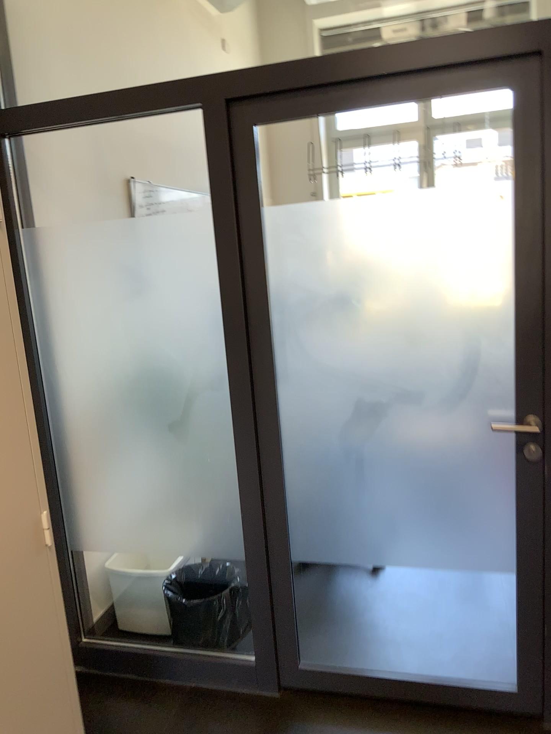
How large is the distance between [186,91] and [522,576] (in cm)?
185

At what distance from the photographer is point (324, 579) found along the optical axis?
2.91m

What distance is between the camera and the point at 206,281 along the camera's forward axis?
205cm

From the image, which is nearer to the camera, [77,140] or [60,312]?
[60,312]

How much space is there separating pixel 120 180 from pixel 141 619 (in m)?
2.00

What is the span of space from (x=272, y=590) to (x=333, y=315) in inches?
40.3

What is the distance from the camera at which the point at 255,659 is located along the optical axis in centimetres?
227

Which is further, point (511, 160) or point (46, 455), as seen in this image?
point (511, 160)

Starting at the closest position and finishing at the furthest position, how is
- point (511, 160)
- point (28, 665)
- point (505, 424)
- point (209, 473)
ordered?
point (28, 665) < point (511, 160) < point (505, 424) < point (209, 473)

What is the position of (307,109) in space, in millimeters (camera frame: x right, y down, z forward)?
(99, -752, 1842)

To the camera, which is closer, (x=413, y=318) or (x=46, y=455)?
(x=46, y=455)

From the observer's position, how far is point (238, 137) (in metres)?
1.92

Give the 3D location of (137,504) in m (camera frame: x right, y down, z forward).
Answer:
(-0.51, 0.55, 2.29)

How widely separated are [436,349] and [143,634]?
5.43 feet

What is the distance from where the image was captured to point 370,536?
2.09 meters

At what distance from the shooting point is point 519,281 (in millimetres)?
1771

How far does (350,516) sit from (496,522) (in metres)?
0.47

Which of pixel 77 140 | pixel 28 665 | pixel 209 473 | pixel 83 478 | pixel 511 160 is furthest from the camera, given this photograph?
pixel 77 140

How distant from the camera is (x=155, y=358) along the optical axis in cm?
216

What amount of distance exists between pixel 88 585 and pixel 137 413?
948mm

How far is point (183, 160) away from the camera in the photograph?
3455mm

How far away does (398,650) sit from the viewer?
238 centimetres

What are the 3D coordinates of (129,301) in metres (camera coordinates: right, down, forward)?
(-0.51, -0.20, 2.14)
